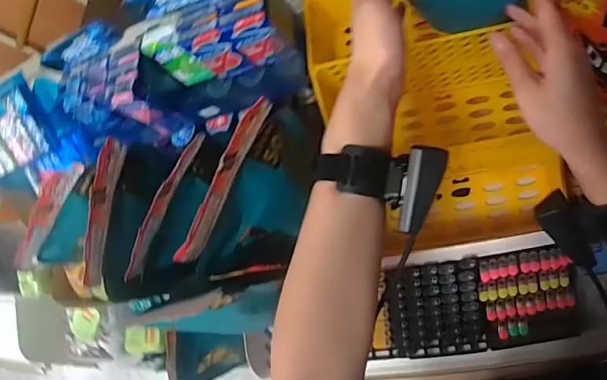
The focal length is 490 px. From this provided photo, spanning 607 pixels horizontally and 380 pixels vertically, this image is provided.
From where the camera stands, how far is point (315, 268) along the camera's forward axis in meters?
0.35

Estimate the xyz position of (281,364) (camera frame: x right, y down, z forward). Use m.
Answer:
(-0.018, 0.130, 0.346)

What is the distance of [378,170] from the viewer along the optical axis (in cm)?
36.5

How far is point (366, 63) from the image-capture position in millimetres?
352

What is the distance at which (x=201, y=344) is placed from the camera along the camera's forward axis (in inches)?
26.05

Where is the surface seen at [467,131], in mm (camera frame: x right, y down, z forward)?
(212, -76, 601)

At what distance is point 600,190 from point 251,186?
29.8 cm

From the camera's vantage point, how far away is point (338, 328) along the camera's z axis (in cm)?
34.6

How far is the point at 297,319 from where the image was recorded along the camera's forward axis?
1.149 feet

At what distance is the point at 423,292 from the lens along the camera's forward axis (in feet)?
1.79

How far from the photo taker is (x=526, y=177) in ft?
2.05

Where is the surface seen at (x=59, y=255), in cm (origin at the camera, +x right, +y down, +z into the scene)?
(-31.9, 8.5, 57.1)

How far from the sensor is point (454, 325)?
523 millimetres
